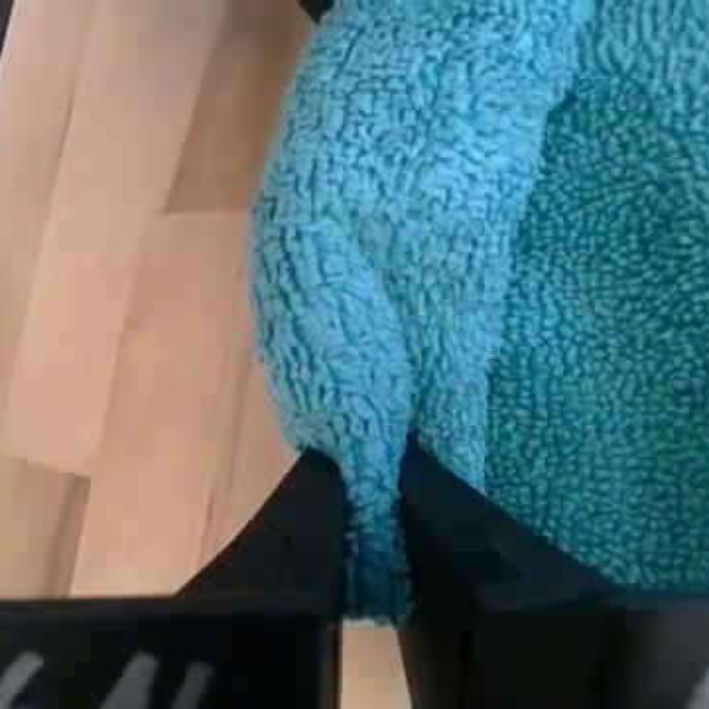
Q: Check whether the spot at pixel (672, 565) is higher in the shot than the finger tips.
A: Nope.
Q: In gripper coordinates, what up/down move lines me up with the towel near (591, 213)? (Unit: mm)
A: 41 millimeters up.
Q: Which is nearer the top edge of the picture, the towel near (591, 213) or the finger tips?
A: The towel near (591, 213).
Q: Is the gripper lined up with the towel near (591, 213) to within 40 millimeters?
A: Nope.
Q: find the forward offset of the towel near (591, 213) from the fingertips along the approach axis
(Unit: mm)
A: 14 millimeters.
